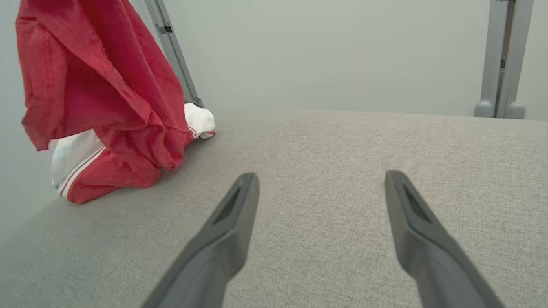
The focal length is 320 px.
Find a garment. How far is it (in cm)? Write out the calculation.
Position in the image: (90, 74)
Opposite edges: (24, 96), (143, 22)
Apparent span = sqrt((143 - 24)^2 + (96 - 22)^2) = 140 px
Physical span ≈ 14.2 cm
Depth = focal length * physical span / apparent span = 320 * 14.2 / 140 = 32.5 cm
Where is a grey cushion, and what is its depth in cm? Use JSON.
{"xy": [348, 195], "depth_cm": 34.7}
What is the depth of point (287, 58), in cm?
96.4
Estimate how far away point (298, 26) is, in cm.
89.2
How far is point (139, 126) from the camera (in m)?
0.381
